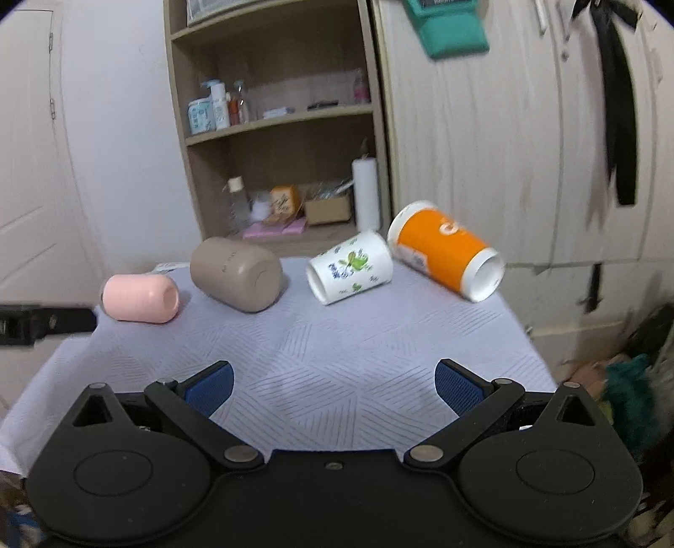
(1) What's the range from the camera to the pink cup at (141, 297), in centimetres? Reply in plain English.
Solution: The distance from the camera to the pink cup at (141, 297) is 33.0 centimetres.
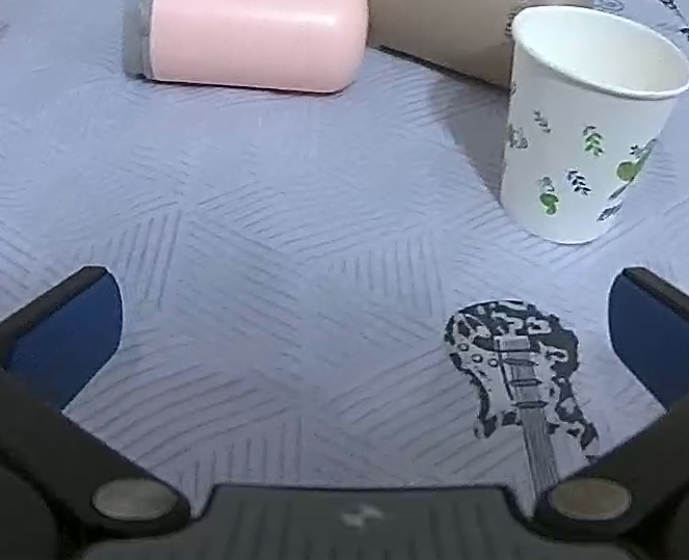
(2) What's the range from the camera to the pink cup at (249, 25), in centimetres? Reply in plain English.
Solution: The distance from the camera to the pink cup at (249, 25) is 34.4 centimetres.
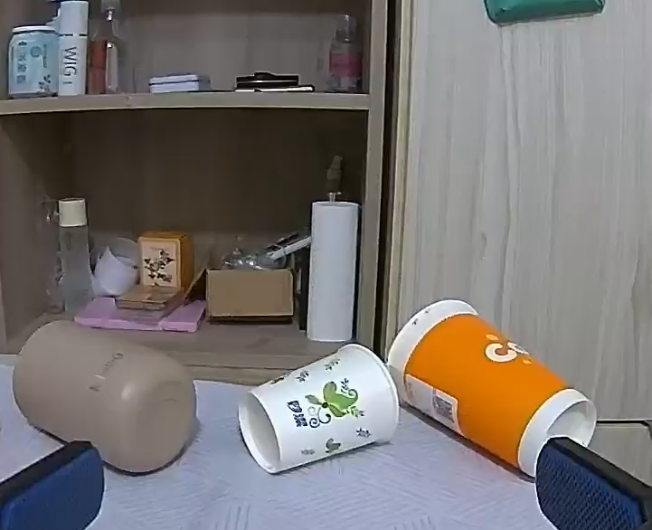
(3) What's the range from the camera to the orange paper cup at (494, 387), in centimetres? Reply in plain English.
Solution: The distance from the camera to the orange paper cup at (494, 387) is 41.0 centimetres.
